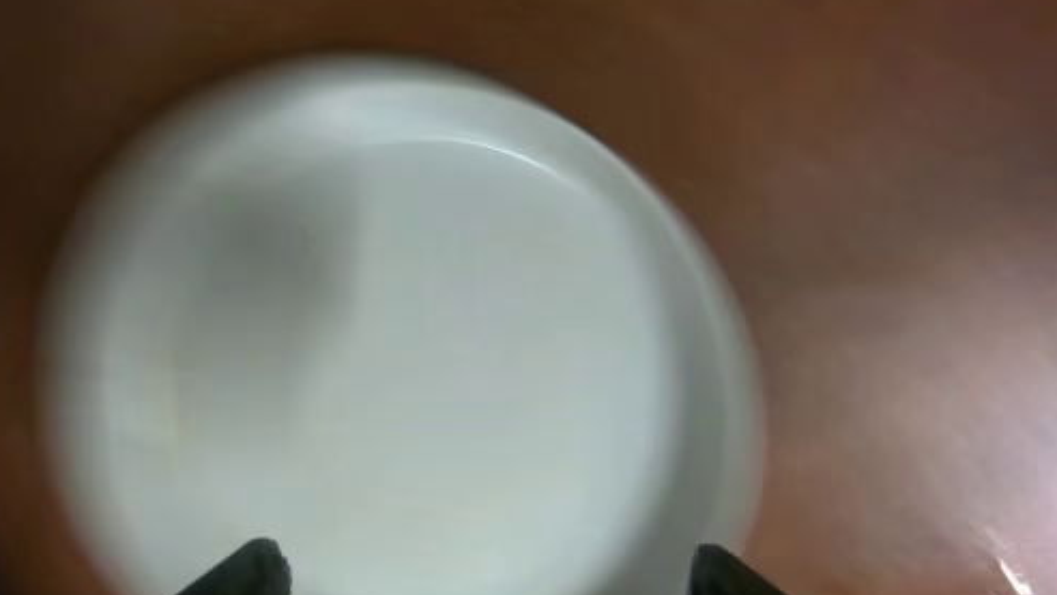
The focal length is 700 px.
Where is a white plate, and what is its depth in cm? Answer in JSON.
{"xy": [404, 370], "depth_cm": 20.4}
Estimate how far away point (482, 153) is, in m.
0.189
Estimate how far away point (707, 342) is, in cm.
19.0
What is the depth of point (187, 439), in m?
0.219
